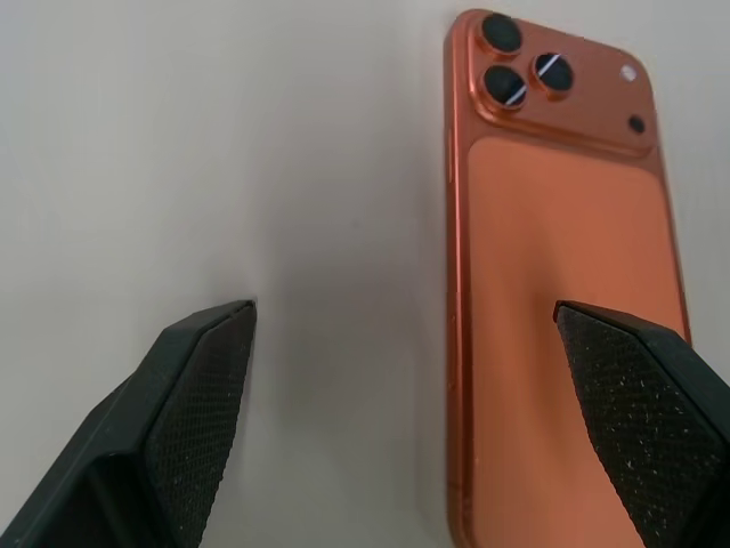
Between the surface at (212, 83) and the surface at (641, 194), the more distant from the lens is the surface at (641, 194).
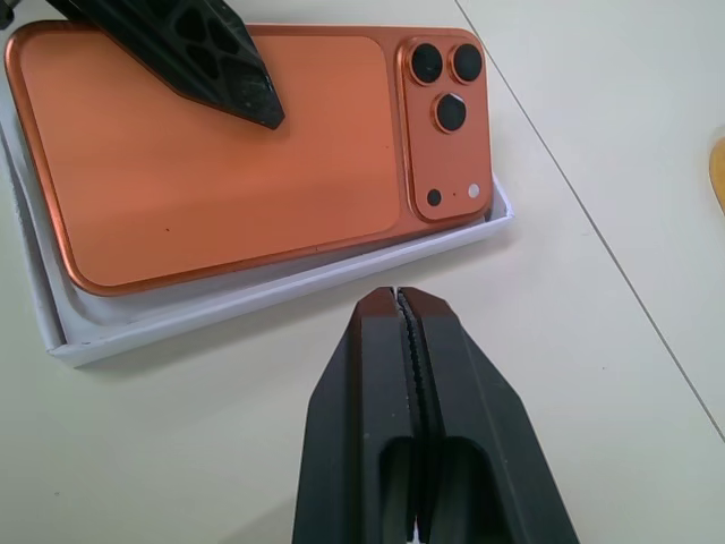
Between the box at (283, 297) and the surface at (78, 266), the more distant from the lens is the box at (283, 297).
